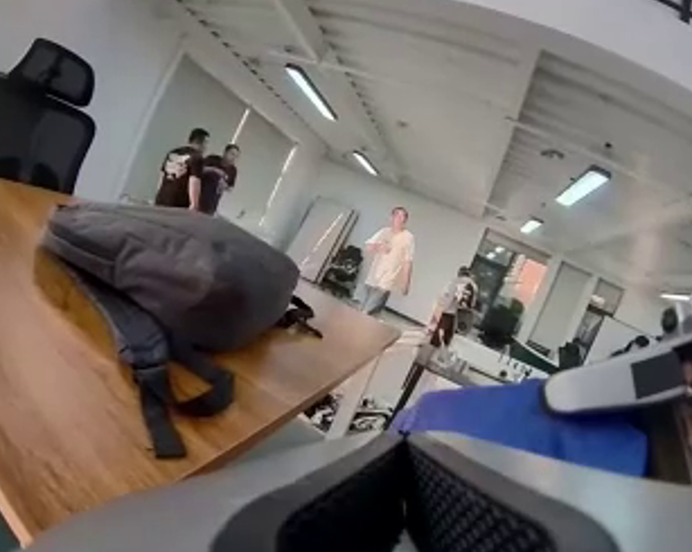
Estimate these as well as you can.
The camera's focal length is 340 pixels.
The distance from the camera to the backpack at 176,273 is 42 cm.
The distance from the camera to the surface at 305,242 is 469 cm.
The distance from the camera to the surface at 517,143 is 322 cm.
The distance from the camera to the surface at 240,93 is 460 cm.
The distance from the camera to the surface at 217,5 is 300 cm.
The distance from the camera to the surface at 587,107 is 209 cm.
